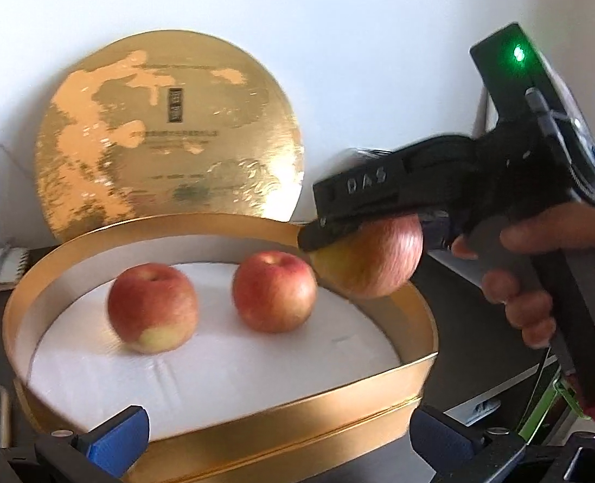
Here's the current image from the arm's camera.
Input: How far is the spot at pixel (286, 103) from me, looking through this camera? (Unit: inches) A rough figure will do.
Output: About 22 inches.
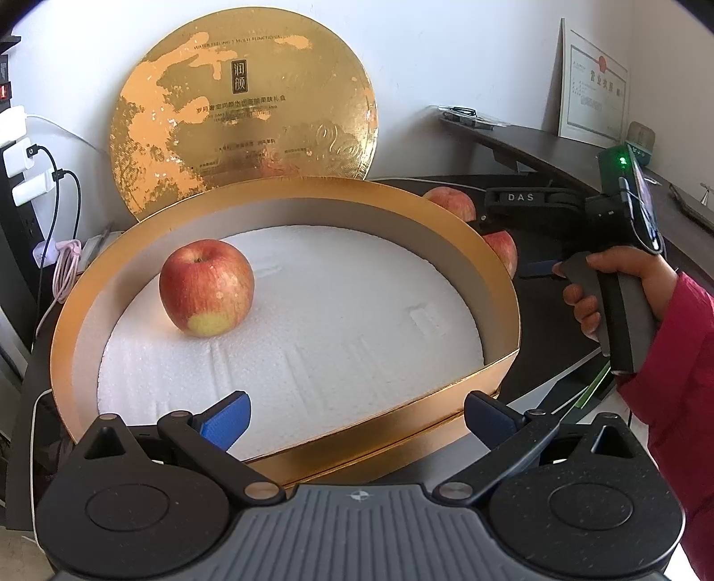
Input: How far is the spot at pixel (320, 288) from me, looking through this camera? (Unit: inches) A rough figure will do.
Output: About 12 inches.
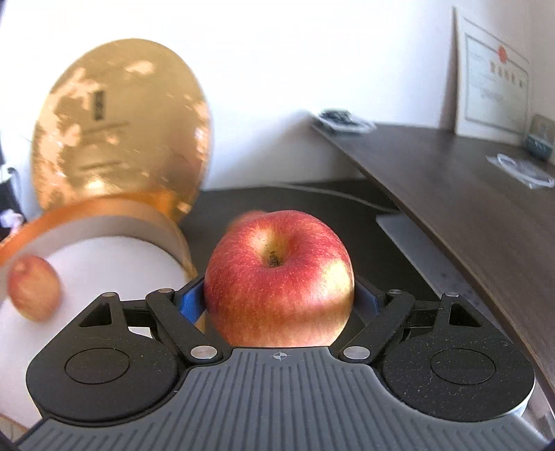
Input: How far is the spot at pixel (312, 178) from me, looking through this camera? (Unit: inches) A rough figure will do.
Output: About 21 inches.
